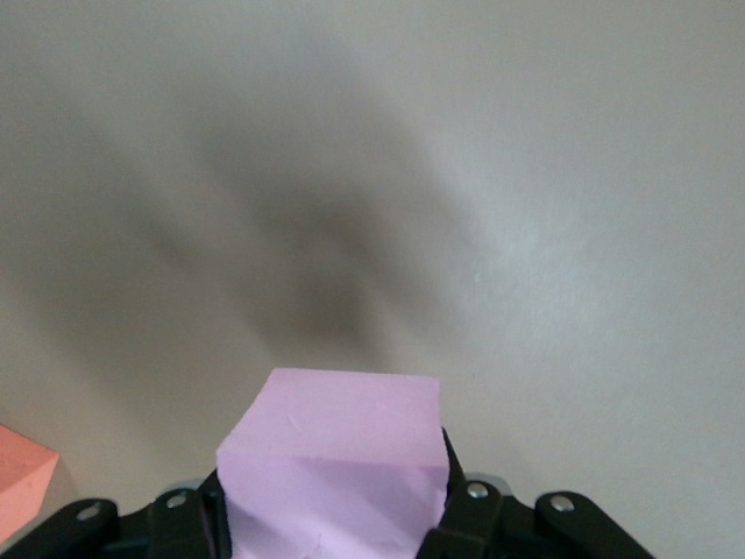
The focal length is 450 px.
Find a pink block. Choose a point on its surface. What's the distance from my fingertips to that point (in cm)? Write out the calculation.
Where the fingertips would meet: pixel (345, 445), depth ≈ 16.4 cm
Pink block: pixel (332, 466), depth ≈ 11.6 cm
Forward = object depth − fingertip depth = 11.6 − 16.4 = -4.8 cm
Right of the fingertips ≈ 0.0 cm
Down from the fingertips ≈ -1.2 cm
Distance = √(forward² + right² + down²) = √((-4.8)² + 0.0² + (-1.2)²) = 4.9 cm
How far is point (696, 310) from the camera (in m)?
0.261
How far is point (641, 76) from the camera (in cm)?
24.5
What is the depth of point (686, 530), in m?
0.283
